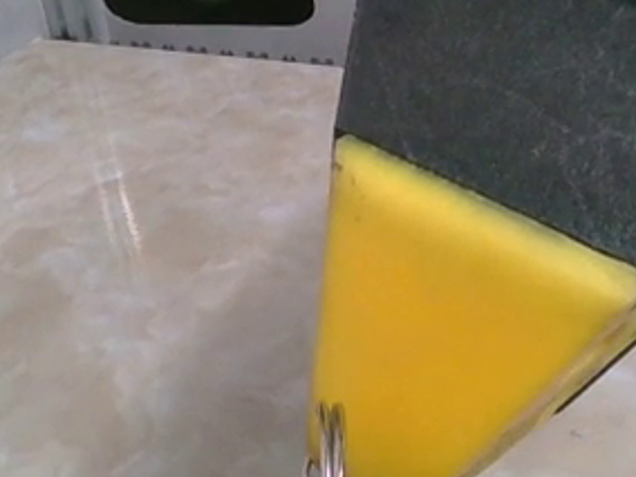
The distance from the camera to the point at (48, 81) is 629 mm.
Of the point at (131, 195) and the point at (451, 77), the camera is closer to the point at (451, 77).
Seen from the camera, the point at (621, 21) lies at a depth of 96 mm.
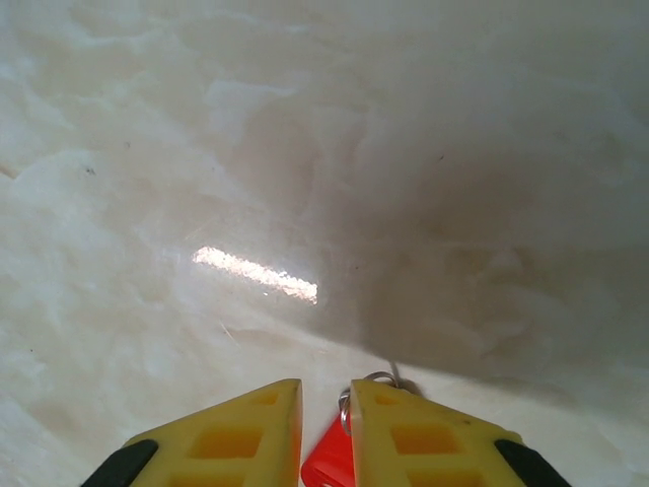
The distance from the camera to the point at (600, 155) is 74 mm.
Of the point at (109, 338) and the point at (423, 356), the camera is closer to the point at (423, 356).
Seen from the camera, the point at (607, 321) lies at a depth of 84 mm.
